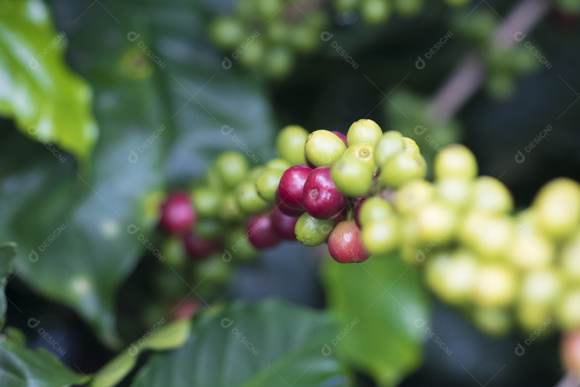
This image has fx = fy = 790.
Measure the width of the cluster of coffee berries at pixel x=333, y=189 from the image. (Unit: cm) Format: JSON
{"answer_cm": 3.8}
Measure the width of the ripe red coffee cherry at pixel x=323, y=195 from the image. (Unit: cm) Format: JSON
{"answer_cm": 1.4}
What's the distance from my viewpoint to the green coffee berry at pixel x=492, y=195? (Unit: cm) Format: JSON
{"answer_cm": 19.5}
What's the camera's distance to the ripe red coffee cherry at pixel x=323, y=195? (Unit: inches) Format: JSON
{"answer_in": 8.3}
